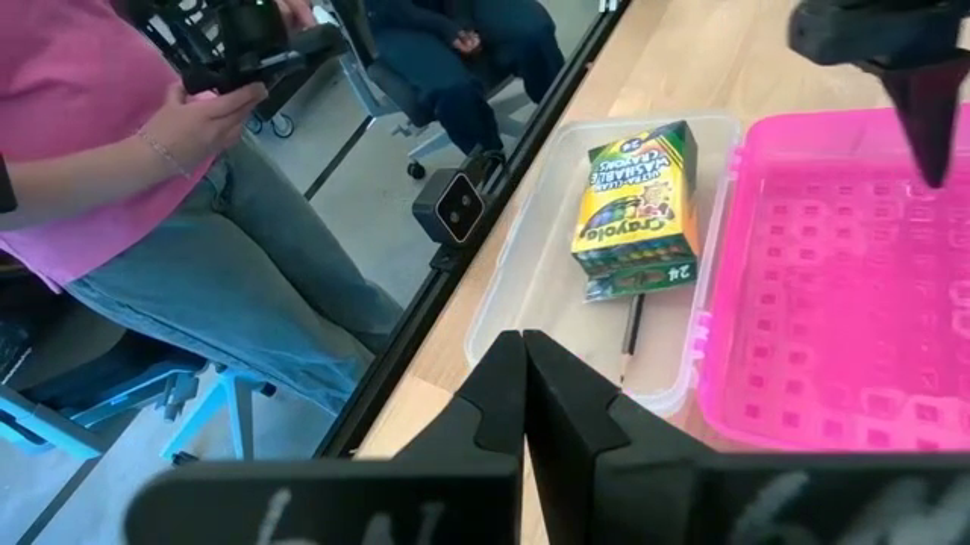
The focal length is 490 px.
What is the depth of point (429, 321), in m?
0.38
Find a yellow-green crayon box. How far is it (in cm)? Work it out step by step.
Location: (637, 191)
Edges: (579, 210), (693, 210)
Size in pixels = 693 - 579 = 114 px
Real size ≈ 7.0 cm
Depth = focal length * real size / size in pixels = 490 * 7.0 / 114 = 30.1 cm
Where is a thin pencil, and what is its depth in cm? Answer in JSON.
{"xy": [632, 320], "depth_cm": 30.2}
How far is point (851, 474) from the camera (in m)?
0.03
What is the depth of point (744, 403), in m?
0.25
